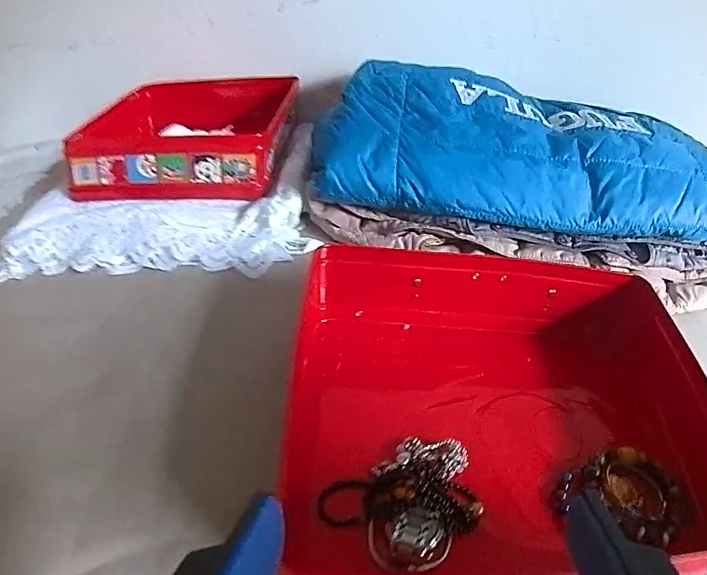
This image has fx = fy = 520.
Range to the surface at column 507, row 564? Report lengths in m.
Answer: 0.234 meters
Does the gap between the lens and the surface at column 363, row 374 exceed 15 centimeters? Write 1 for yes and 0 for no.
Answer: 1
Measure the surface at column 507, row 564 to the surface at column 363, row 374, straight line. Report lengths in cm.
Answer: 15.8 centimeters
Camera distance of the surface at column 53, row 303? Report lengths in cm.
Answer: 39.4 centimeters
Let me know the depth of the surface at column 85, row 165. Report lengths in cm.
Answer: 47.6 centimeters
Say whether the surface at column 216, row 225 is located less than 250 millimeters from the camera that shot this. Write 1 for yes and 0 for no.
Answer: 0
